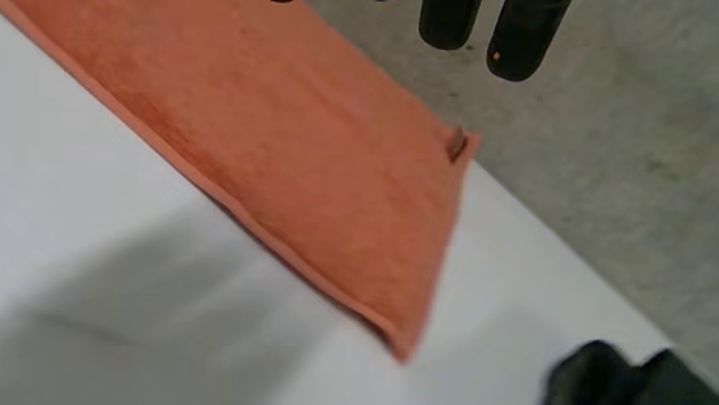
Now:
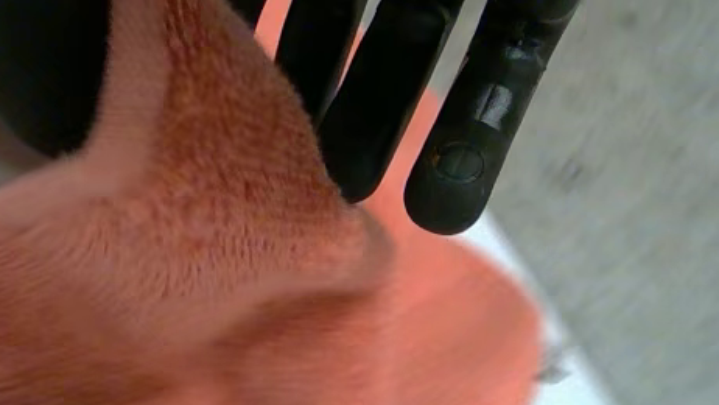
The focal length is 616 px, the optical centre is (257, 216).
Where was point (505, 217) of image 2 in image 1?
[425, 98]
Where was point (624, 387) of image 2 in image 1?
[546, 203]
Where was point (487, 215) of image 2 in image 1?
hidden
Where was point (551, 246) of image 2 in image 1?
[465, 111]
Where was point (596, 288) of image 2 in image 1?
[507, 134]
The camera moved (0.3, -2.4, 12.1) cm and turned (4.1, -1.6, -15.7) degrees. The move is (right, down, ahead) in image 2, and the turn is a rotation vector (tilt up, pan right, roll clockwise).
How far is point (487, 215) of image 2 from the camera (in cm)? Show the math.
In image 1: hidden, so can't triangulate
Estimated depth ≈ 52.8 cm
